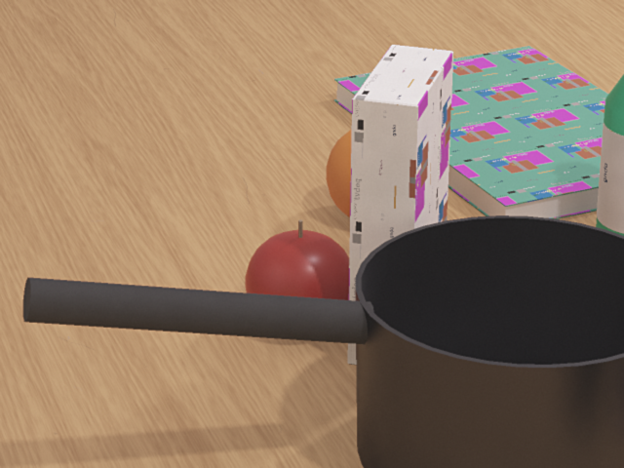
### I'm wondering how far the surface at (x=327, y=373) is from the surface at (x=263, y=437). In centimeters, please.
7.7cm

### Tell me how far into the scene the surface at (x=234, y=376) sits, measured from the camera. In centimeters, please.
115.8cm

### How far does the surface at (x=263, y=437) lie from the point of view of this shot? In centimeters, please.
110.0cm

### Where along the depth axis is the surface at (x=327, y=373), counting from the camera? In centimeters, please.
116.2cm

### distance camera the surface at (x=491, y=400)
In centimeters, please.
98.7cm

### The surface at (x=475, y=348) or the surface at (x=487, y=96), farther from camera?
the surface at (x=487, y=96)

### What distance is the surface at (x=480, y=303) from the camera at? In centimeters, please.
114.6cm

